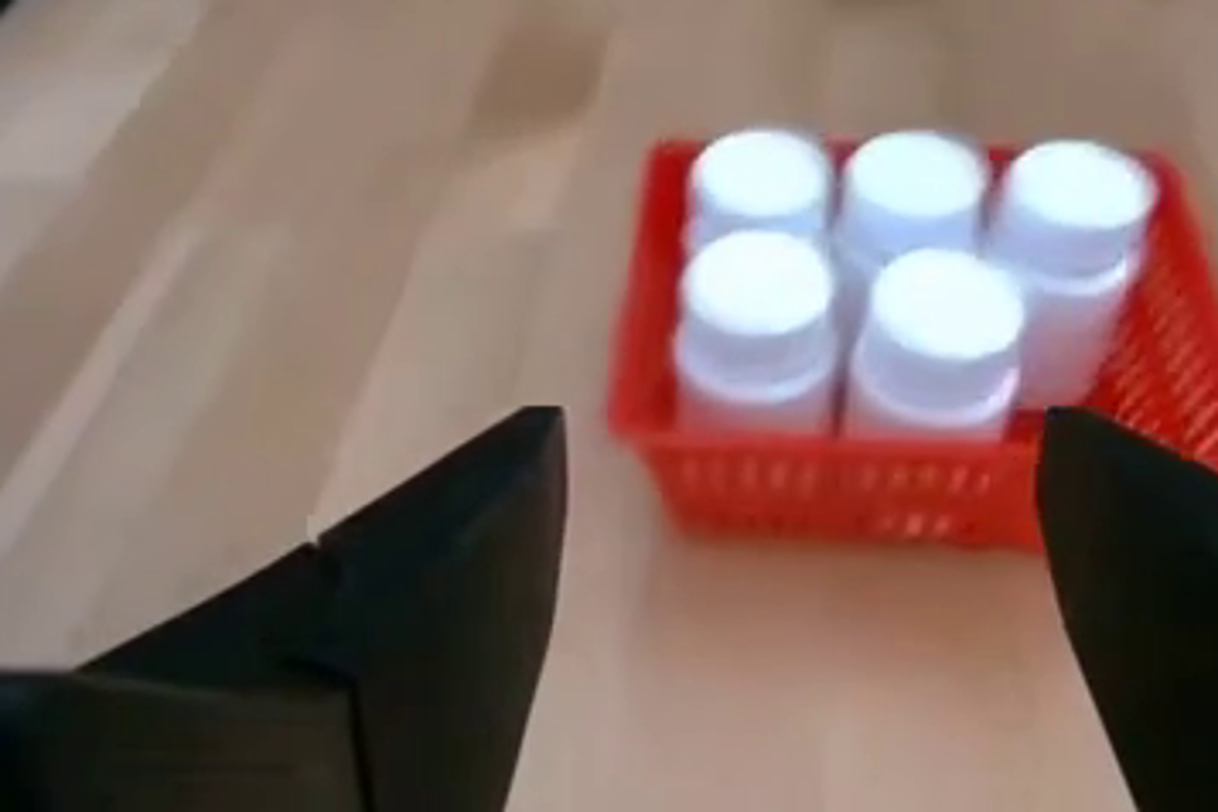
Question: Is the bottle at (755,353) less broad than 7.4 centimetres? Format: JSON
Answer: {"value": true}

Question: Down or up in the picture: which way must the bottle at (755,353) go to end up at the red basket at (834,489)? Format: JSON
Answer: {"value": "down"}

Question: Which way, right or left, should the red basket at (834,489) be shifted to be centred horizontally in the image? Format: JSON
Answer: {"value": "left"}

